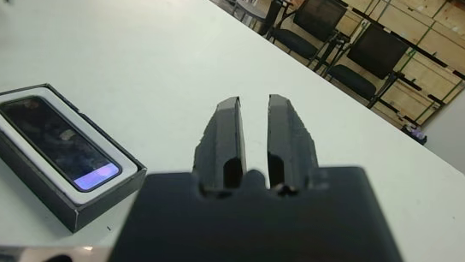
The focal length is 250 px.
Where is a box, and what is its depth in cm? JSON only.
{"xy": [105, 204], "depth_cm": 15.6}
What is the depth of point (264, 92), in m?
0.41
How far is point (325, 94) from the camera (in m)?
0.55
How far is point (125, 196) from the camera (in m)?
0.17
